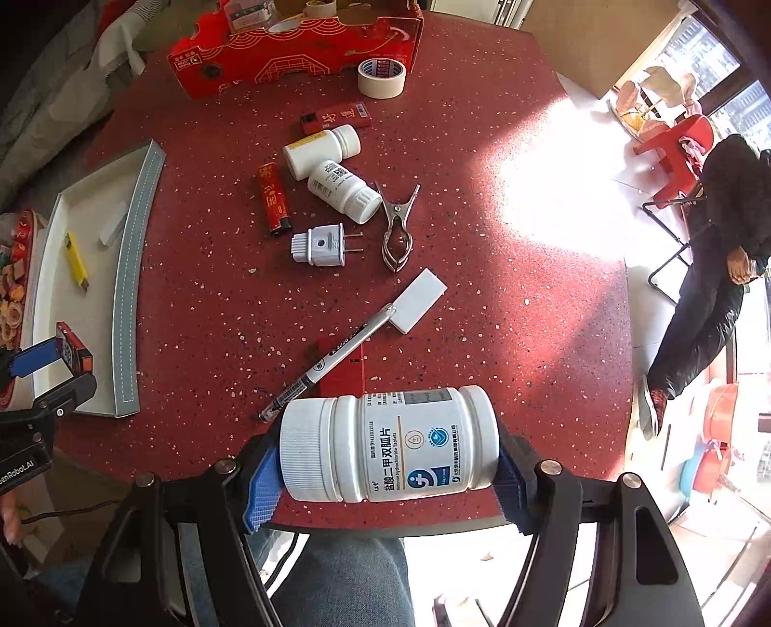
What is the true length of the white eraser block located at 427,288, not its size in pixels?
0.052 meters
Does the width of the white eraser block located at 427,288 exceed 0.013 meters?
yep
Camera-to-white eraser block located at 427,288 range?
0.234 meters
